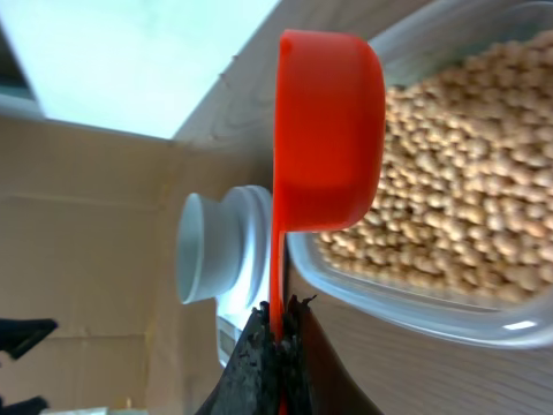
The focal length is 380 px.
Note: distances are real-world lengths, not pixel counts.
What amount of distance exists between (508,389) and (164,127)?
1012 mm

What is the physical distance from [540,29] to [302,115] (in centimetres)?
9.8

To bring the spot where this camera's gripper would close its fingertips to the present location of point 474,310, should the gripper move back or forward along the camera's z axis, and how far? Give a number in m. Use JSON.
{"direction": "forward", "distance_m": 0.025}

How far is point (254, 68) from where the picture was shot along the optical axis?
0.532 m

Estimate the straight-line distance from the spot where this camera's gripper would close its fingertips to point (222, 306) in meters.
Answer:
0.382

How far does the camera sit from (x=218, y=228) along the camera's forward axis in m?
0.369

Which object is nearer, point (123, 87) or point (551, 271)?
point (551, 271)

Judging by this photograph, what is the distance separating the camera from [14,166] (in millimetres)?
991

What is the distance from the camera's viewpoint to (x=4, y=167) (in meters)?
0.981

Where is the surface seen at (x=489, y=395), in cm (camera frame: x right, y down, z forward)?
(10.2, 9.0, 18.0)

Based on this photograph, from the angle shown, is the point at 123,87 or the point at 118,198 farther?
the point at 118,198

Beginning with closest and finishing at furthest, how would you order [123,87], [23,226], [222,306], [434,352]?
[434,352] → [222,306] → [123,87] → [23,226]

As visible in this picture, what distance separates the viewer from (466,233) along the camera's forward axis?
5.65 inches

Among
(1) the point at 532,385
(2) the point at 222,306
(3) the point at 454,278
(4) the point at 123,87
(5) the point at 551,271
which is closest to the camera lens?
(5) the point at 551,271

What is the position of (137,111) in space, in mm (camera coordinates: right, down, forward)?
(-347, -241, 927)

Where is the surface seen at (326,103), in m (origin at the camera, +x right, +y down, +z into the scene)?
(0.012, -0.026, 0.092)

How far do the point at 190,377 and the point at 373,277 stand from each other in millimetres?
587

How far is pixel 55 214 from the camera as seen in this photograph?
102.7cm

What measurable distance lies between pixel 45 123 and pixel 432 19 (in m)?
1.141

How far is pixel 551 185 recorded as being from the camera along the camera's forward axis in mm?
120

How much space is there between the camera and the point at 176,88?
0.769m

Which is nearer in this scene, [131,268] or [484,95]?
[484,95]

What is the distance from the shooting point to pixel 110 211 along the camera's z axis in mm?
1088

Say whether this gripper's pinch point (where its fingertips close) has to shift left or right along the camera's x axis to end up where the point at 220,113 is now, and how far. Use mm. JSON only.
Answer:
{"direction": "left", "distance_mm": 99}

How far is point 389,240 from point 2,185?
112.7 cm

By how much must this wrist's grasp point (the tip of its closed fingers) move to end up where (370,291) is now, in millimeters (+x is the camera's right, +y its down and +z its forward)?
(42, 2, 69)

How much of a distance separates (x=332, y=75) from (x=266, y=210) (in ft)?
0.960
